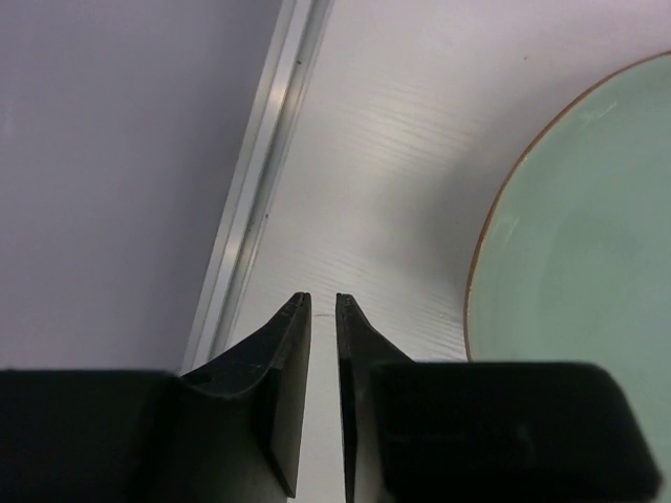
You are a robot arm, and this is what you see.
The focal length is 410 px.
Estimate how far from the lens the metal rail at column 257, row 189 is. Round it. Tell me briefly.
Answer: Roughly 25 centimeters.
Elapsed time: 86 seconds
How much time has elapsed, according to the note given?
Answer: 86 seconds
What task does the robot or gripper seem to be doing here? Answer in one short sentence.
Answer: The empty gripper seems to be approaching a plate, perhaps to pick it up.
What depth does the camera see the mint plate at column 587, row 231 at? Round it. Answer in a sentence.
Answer: I'd estimate 20 centimeters.
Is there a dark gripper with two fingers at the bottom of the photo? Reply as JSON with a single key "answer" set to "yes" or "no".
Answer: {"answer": "yes"}
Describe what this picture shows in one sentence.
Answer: A black two-fingered gripper hovers over a pale surface beside a light green plate with a brown rim, with a metallic strip and a grey area on the left.
